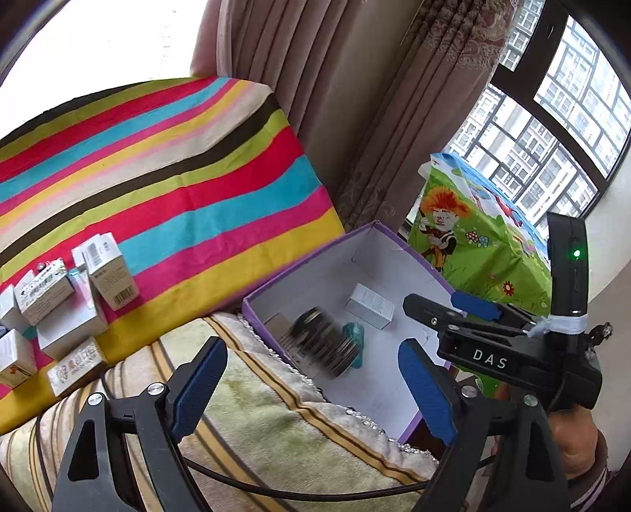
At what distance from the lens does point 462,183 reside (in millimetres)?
543

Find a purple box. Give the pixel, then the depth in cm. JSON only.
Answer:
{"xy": [307, 264], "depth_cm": 33.6}

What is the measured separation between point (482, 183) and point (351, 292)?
0.741 metres

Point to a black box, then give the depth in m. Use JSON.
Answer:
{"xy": [323, 343], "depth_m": 0.314}

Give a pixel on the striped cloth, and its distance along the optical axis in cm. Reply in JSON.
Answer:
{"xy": [177, 177], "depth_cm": 35.2}

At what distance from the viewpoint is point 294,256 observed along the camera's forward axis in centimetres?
32.6

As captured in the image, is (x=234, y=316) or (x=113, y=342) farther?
(x=234, y=316)

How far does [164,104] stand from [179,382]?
2.141 feet

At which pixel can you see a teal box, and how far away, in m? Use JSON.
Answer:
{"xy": [355, 335], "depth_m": 0.360}

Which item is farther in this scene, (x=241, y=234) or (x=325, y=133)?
(x=325, y=133)

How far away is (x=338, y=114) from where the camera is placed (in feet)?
2.342

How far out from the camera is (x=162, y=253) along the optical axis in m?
0.261

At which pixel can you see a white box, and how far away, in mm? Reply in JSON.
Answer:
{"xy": [370, 305], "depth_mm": 402}

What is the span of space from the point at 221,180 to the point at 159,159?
0.149 m

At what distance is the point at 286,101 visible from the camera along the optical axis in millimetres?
551

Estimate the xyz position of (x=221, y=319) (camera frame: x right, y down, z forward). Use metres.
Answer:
(-0.094, 0.050, 0.236)

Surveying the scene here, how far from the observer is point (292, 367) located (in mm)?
223

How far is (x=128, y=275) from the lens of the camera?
190 millimetres

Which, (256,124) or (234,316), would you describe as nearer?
(234,316)

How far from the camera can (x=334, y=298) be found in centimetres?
43.2

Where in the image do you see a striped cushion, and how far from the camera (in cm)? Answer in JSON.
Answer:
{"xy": [276, 425], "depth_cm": 12.5}

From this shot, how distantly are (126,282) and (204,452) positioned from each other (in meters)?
0.182

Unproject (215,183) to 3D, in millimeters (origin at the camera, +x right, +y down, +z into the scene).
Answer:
(-164, -148, 371)
